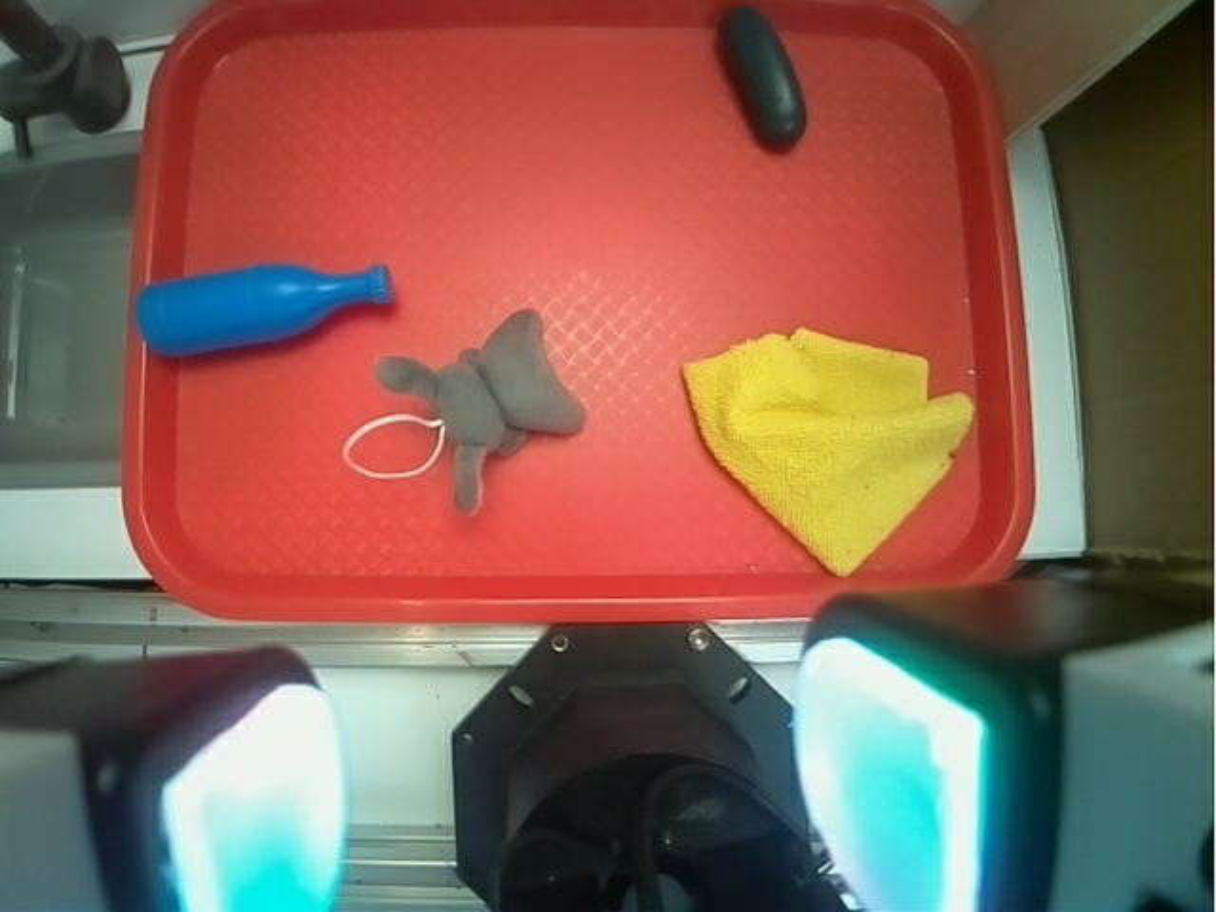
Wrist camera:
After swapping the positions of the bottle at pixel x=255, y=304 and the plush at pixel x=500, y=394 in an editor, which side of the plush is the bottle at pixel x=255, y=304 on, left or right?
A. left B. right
B.
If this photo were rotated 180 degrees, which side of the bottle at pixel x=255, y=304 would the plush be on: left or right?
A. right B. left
B.
